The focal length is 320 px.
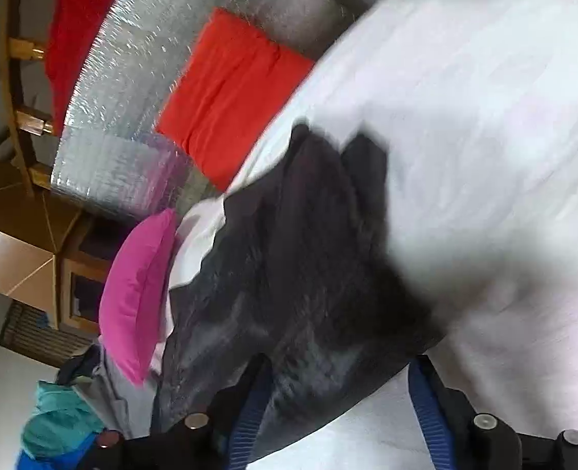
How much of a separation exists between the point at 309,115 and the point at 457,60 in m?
0.26

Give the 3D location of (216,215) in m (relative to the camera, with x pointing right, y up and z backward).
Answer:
(-0.160, 0.046, -0.684)

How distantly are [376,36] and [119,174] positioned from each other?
0.94m

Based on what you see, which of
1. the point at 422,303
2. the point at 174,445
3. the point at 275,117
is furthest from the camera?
the point at 275,117

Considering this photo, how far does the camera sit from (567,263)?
0.10 meters

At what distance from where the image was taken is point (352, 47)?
1.451 ft

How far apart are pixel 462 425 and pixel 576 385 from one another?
2.82 inches

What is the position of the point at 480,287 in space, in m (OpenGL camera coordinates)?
(0.098, -0.025, -0.139)

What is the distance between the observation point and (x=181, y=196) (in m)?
1.11

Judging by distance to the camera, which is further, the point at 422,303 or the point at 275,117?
the point at 275,117

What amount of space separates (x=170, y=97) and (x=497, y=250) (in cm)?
95.1

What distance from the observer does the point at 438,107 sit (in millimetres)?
217

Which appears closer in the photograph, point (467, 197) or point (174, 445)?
point (174, 445)

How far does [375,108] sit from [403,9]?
0.737 feet

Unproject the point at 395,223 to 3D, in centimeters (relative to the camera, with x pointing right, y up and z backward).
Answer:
(7.5, 0.9, -21.6)

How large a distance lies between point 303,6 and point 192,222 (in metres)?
0.65

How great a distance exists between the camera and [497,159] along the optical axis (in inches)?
6.17

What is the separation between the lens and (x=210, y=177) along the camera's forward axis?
81.5cm

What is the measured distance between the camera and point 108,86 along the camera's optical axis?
0.79 meters

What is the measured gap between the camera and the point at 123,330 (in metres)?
0.61

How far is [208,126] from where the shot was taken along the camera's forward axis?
0.78m

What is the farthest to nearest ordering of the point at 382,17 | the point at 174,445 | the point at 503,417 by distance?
1. the point at 382,17
2. the point at 503,417
3. the point at 174,445
